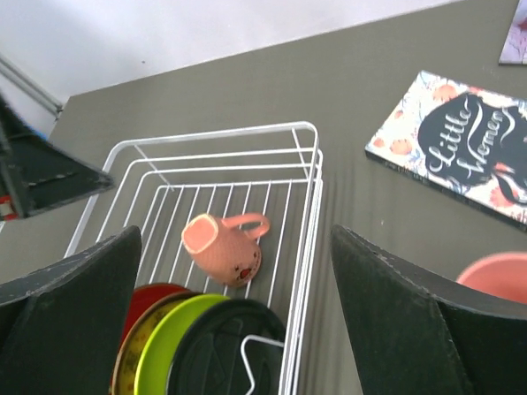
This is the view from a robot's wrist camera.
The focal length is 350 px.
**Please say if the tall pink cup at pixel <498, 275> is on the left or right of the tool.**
right

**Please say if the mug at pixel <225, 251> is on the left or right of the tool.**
left

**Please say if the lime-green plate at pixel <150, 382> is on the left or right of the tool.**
left

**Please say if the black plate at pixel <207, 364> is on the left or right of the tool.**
left

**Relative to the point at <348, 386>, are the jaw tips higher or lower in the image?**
higher

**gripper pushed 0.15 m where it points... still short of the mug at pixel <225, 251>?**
no

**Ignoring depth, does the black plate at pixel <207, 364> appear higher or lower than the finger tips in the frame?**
lower

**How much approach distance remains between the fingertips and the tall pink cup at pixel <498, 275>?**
3.5 cm

